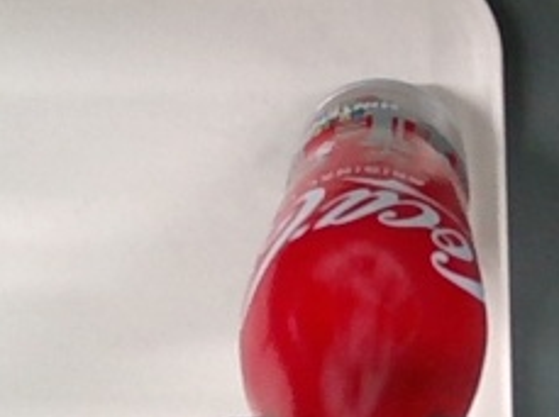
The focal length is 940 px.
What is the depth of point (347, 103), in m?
0.274
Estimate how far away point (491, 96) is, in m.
0.301
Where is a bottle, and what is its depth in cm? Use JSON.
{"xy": [364, 323], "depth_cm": 16.9}
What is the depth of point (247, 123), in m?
0.312
